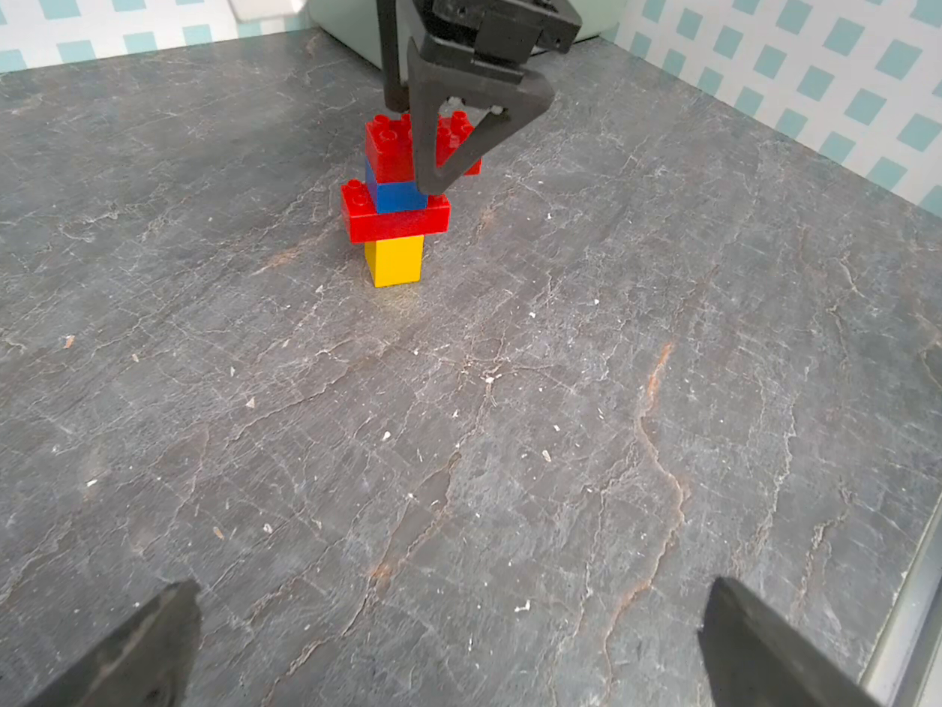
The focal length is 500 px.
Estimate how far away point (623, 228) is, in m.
0.42
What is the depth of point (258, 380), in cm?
28.4
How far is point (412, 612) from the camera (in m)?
0.22
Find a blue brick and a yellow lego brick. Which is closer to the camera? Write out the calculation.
Blue brick: at (395, 197), depth ≈ 29.9 cm
Yellow lego brick: at (395, 256), depth ≈ 33.0 cm
Compare the depths: 29.9 < 33.0
Answer: blue brick
